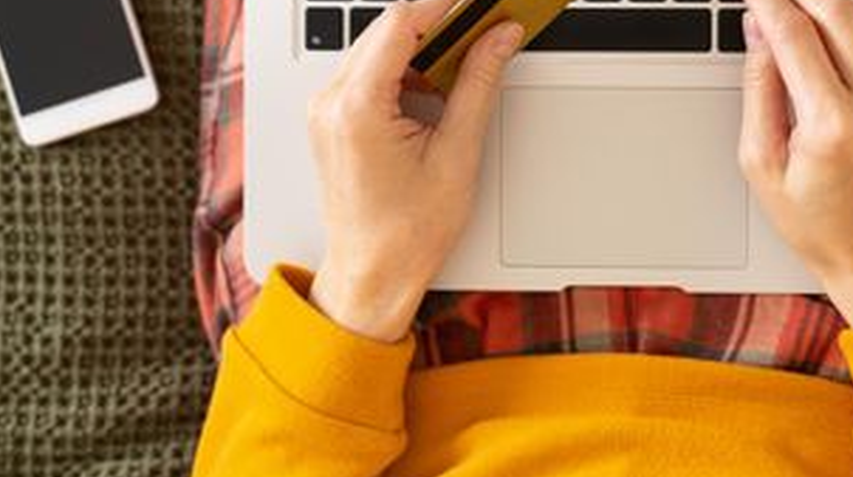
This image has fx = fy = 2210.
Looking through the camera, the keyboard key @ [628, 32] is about 35.4 inches away.
